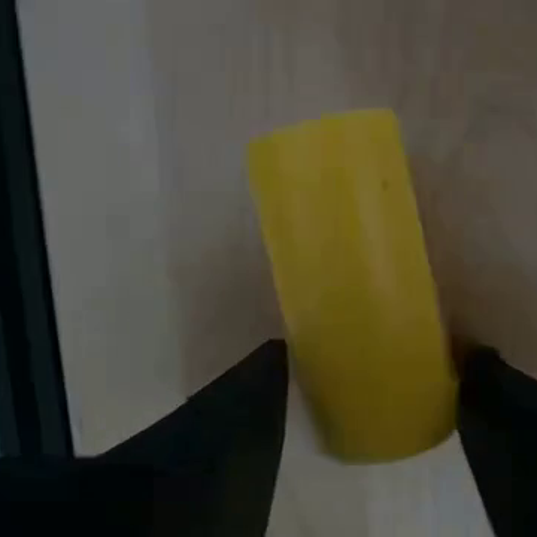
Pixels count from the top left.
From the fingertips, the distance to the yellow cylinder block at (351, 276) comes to 3.0cm.
